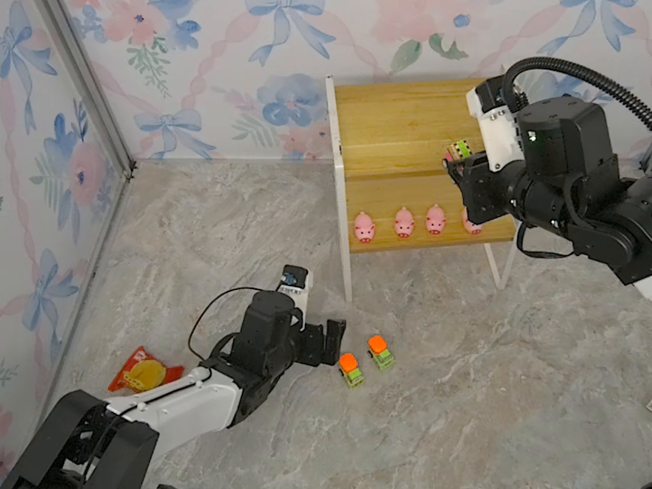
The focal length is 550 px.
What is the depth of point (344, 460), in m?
0.84
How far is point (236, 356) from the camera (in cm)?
71.2
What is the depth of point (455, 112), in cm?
83.3
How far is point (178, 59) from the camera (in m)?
1.06
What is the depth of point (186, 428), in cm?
55.5
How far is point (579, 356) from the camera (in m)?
0.94
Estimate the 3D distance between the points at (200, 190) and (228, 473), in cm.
58.3
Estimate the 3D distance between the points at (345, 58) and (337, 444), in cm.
69.1
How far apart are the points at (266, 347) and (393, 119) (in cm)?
37.7
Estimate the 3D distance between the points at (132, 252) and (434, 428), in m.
0.66
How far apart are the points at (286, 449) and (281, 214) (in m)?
0.47
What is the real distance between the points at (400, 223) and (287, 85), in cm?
40.8
